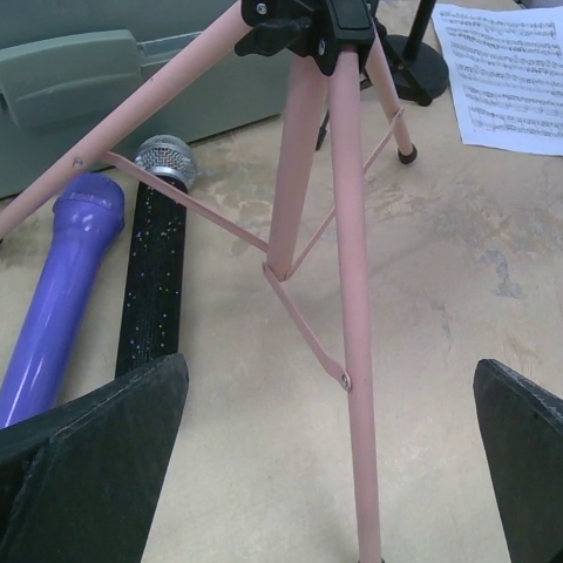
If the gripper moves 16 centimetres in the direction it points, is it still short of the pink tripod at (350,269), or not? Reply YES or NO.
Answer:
NO.
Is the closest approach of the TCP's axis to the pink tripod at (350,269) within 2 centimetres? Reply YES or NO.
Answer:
NO.
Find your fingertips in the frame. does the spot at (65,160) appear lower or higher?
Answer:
Higher.
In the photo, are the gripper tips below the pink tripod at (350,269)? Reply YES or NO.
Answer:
YES.
